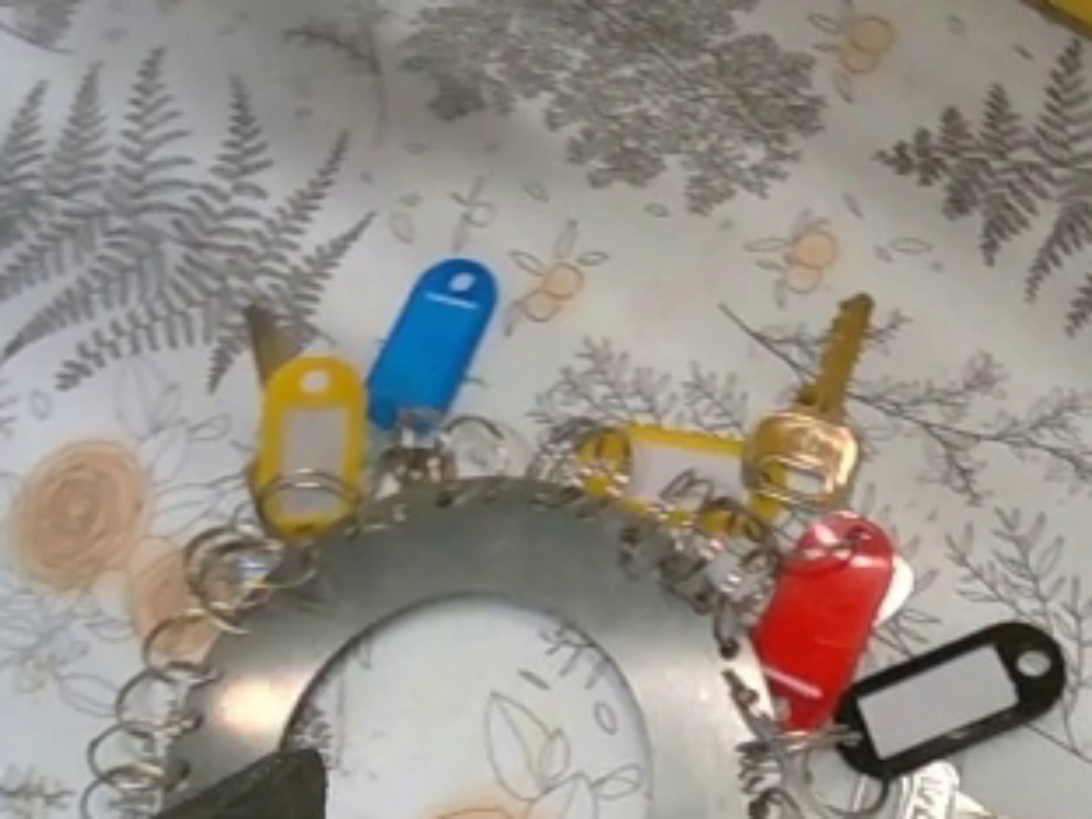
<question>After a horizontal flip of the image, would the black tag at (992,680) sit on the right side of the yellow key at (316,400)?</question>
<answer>no</answer>
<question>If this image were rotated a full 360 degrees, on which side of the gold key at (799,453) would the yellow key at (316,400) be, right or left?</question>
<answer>left</answer>
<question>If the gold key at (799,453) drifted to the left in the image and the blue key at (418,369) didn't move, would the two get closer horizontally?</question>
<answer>yes</answer>
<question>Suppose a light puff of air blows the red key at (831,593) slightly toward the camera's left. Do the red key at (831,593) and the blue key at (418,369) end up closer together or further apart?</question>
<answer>closer together</answer>
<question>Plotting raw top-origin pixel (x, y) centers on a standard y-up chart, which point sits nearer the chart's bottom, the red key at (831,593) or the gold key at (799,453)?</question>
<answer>the gold key</answer>
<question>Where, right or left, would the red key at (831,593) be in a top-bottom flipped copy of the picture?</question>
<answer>right</answer>
